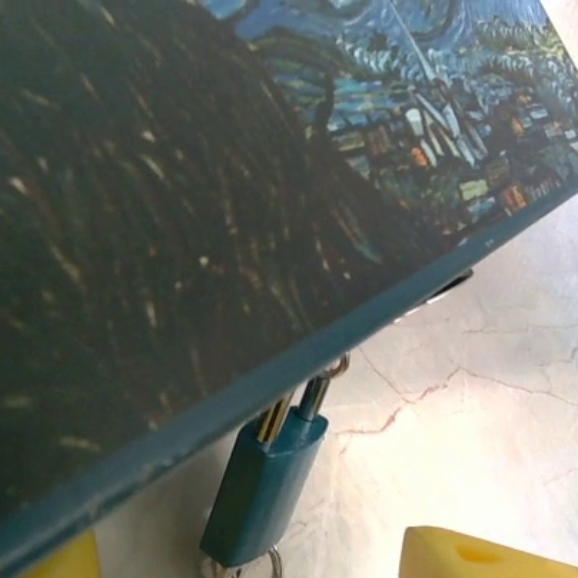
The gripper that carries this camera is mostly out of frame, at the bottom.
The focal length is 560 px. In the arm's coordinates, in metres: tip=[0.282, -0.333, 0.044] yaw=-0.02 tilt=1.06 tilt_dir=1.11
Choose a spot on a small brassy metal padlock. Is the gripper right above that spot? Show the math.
Small brassy metal padlock: at (276, 447)
Spot straight below the gripper: (172, 568)
Offset right in the picture ≈ 0.001 m
Offset up in the picture ≈ 0.017 m
Picture right, in the arm's axes = (cos(yaw), sin(yaw)) = (cos(-0.02), sin(-0.02)) = (1.000, -0.020)
Picture up, in the arm's axes = (-sin(yaw), cos(yaw)) = (0.020, 1.000)
Move = offset right × picture right + offset up × picture up = 0.001 × (1.000, -0.020) + 0.017 × (0.020, 1.000) = (0.001, 0.017) m
New position = tip + move = (0.282, -0.333) + (0.001, 0.017) = (0.283, -0.316) m
Distance to move = √(0.001² + 0.017²) = 0.017 m
Lined up (within 0.02 m)? 0.017 < 0.02, so yes
